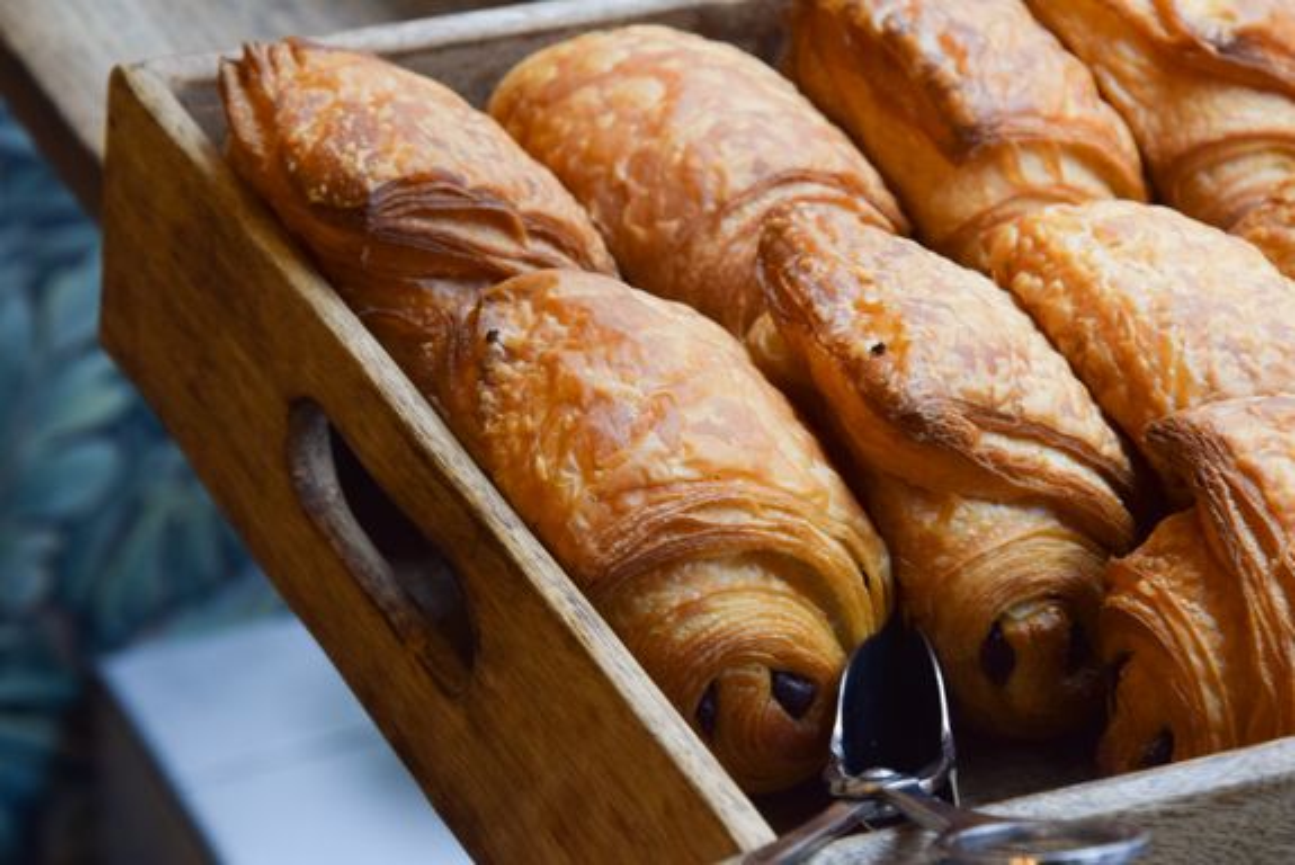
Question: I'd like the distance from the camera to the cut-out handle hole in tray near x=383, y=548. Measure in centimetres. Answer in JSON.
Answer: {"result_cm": 81.7}

